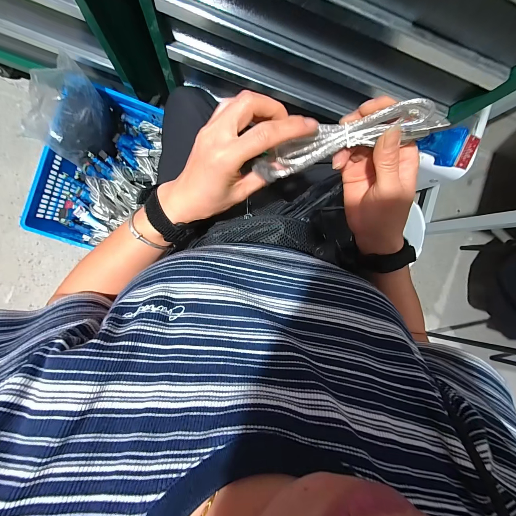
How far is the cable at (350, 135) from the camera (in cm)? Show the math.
Endpoints: (251, 166), (439, 112)
Real span ≈ 16.9 cm
Span in the image = √((439 − 251)² + (166 − 112)²) = 196 px
Focal length ≈ 240 px
Distance from the camera = focal length × real span ÷ span in the image = 240 × 16.9 ÷ 196 = 20.7 cm
